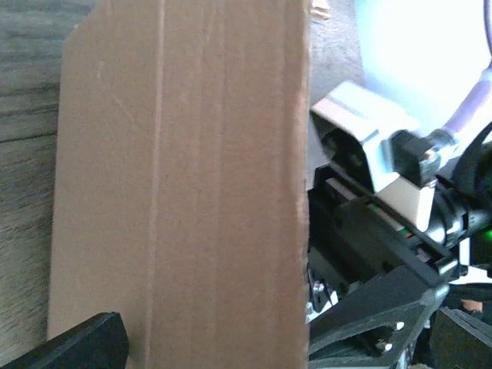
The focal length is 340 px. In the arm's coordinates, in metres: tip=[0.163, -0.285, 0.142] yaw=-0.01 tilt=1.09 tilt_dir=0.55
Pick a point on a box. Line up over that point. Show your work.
Box: pixel (180, 216)
Where the gripper would land: (48, 288)
Gap right in the image: about -0.019 m (measured in the arm's xy plane; from this camera angle, the point appears right of the landing spot)
Gap up in the image: about 0.033 m
Image right, in the arm's axes = (cos(yaw), sin(yaw)) = (cos(-0.01), sin(-0.01)) = (1.000, -0.010)
Image up, in the arm's axes = (-sin(yaw), cos(yaw)) = (0.010, 1.000)
Move = gap right * image right + gap up * image up = -0.019 * (1.000, -0.010) + 0.033 * (0.010, 1.000) = (-0.019, 0.033) m
Goal = tip + move = (0.163, -0.285) + (-0.019, 0.033) = (0.144, -0.252) m
Distance to move = sqrt((-0.019)^2 + 0.033^2) = 0.038 m
Lined up already (within 0.02 m)? 0.038 >= 0.02, so no
